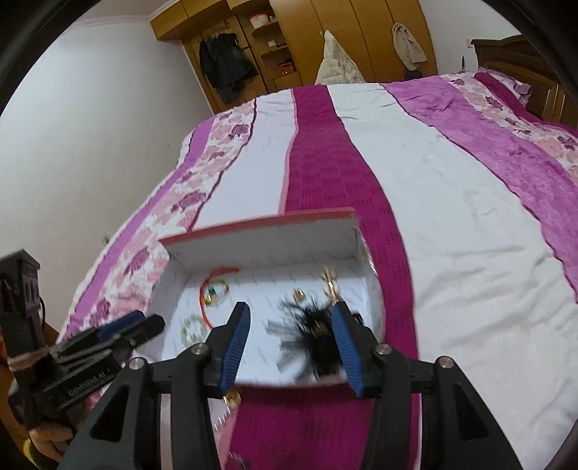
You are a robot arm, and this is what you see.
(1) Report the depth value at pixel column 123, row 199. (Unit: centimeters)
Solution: Close to 141.3 cm.
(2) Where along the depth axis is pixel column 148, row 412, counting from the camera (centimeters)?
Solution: It's roughly 4.7 cm from the lens.
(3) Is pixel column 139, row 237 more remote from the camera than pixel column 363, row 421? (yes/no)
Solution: yes
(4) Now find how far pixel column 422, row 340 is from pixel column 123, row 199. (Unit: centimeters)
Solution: Just about 200.0 cm.
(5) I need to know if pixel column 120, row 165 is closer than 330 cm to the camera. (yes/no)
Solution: yes
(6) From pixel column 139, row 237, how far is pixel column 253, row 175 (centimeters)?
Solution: Roughly 35.6 cm.
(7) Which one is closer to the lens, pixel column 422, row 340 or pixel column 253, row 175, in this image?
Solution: Pretty sure it's pixel column 422, row 340.
